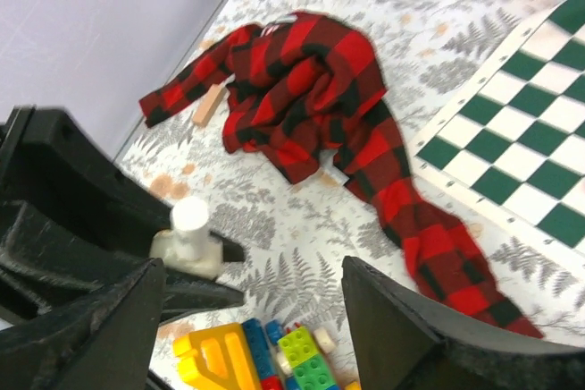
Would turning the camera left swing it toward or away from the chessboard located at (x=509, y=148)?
away from

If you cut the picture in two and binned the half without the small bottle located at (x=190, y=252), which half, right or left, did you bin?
right

